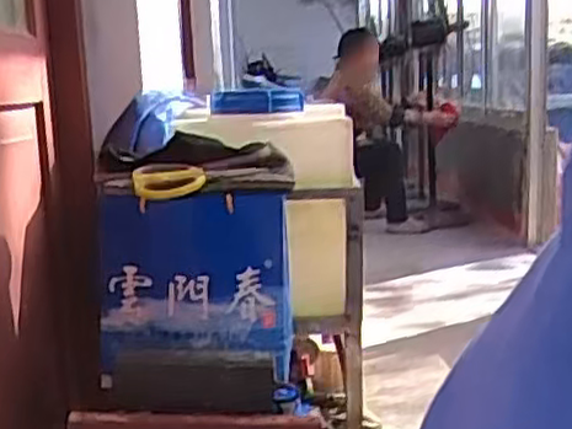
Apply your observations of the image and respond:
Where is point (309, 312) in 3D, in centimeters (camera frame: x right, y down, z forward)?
(4.0, 17.1, 149.4)

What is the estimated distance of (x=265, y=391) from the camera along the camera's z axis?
3.554 ft

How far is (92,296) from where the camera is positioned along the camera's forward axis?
1286 mm

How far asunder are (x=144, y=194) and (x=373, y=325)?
5.008ft

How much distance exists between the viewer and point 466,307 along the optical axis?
2822 millimetres

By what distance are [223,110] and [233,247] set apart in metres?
0.404

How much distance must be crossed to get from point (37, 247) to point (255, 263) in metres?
0.342

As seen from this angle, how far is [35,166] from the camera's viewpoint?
52.42 inches

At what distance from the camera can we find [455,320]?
8.944 ft

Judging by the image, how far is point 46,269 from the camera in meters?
1.254

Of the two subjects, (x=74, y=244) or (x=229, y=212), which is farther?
(x=74, y=244)

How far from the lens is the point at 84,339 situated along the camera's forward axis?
1281mm

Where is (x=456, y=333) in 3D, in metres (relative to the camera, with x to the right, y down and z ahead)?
(0.526, 0.368, 2.680)

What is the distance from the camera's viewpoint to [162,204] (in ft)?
3.638

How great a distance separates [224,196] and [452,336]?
1.666 metres

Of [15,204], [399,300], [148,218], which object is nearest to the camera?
[148,218]

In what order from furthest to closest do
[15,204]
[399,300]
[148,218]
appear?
[399,300], [15,204], [148,218]

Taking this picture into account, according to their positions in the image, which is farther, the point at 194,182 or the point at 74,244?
the point at 74,244

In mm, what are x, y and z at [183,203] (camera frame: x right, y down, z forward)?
(-133, -14, 1118)

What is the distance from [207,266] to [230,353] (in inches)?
4.79

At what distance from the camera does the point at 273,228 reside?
116.4cm

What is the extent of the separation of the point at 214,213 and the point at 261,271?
0.335ft

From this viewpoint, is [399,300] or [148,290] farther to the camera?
[399,300]
